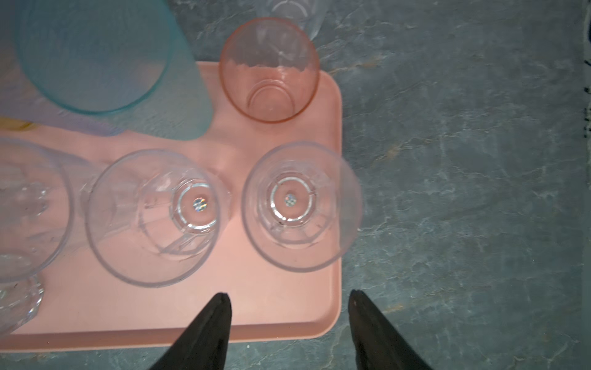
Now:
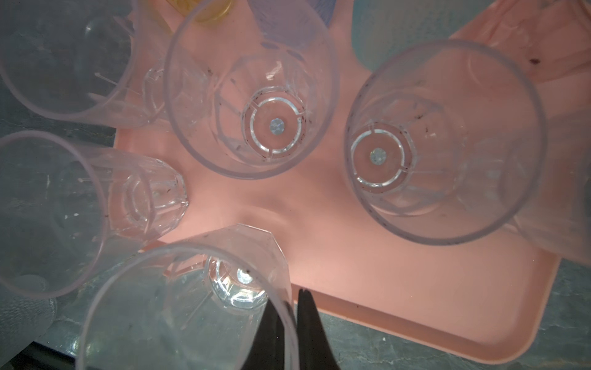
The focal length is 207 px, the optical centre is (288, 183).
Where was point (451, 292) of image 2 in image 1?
[286, 291]
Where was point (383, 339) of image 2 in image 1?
[247, 346]
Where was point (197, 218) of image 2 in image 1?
[56, 301]
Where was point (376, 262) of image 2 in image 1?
[224, 287]
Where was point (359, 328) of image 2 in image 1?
[226, 345]
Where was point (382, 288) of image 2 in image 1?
[234, 306]
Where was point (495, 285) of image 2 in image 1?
[314, 274]
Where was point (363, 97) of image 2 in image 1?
[94, 199]
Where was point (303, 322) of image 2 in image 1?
on the gripper
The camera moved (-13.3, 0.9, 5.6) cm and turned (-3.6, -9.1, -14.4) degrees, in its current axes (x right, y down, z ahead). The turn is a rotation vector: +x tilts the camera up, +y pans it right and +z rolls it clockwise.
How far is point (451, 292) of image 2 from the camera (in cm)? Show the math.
Match in image 1: (286, 291)
Lens distortion: small, but non-square pixels can throw off triangulation
Estimated depth ≈ 17.8 cm
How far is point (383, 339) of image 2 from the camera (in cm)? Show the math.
Match in image 1: (247, 346)
Lens distortion: small, but non-square pixels can throw off triangulation
Estimated depth ≈ 18.8 cm
